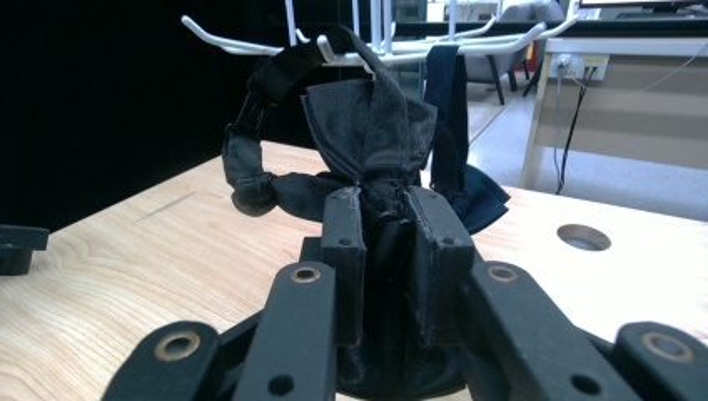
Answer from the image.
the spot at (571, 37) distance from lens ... 118.5 cm
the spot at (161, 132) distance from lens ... 115.9 cm
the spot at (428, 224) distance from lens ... 8.2 cm
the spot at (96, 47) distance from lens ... 95.8 cm
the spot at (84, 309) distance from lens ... 32.1 cm
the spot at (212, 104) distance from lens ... 128.5 cm
